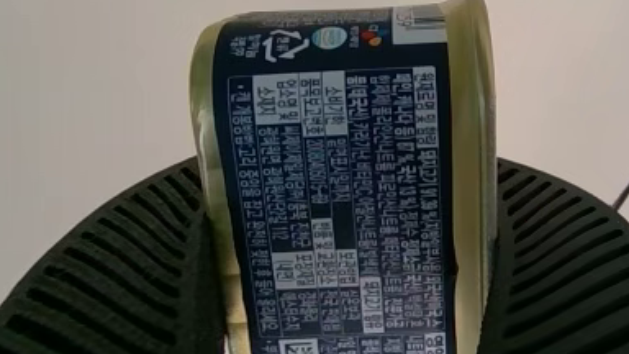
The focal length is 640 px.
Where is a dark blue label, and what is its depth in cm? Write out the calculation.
Location: (334, 97)
Edges: (234, 241), (450, 232)
Size in the image = sqrt((450 - 234)^2 + (241 - 232)^2) = 216 px
Physical size ≈ 3.7 cm
Depth = focal length * physical size / size in the image = 640 * 3.7 / 216 = 11.0 cm
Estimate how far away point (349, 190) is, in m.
0.108
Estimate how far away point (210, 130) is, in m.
0.105
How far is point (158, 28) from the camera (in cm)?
25.6
